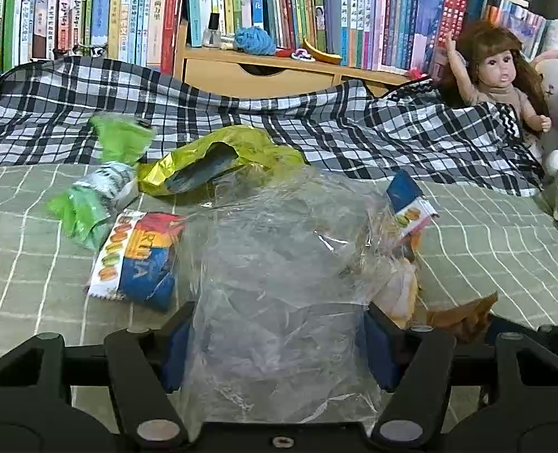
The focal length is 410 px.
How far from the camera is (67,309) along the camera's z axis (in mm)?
234

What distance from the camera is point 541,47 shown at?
62.4 centimetres

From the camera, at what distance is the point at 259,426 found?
64mm

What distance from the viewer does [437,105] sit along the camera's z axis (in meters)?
0.623

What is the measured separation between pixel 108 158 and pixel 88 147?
146 mm

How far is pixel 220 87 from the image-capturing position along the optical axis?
0.591 m

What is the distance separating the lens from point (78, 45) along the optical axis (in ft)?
1.776

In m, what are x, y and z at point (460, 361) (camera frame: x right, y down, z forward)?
(0.043, 0.033, 0.089)

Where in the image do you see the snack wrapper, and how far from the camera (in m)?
(134, 261), 0.260 m

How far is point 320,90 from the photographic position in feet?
2.061

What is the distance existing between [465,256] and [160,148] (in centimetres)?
34.6

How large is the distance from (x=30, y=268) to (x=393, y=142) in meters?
0.506

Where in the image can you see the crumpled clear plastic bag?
(285, 282)

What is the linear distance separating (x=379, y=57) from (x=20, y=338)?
66.1cm

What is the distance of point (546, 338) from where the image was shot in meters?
0.182

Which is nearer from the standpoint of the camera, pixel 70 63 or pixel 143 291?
pixel 143 291

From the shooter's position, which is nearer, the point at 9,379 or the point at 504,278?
the point at 9,379

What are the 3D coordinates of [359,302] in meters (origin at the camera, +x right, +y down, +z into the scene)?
(0.028, 0.026, 0.138)

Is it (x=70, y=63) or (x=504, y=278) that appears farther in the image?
(x=70, y=63)
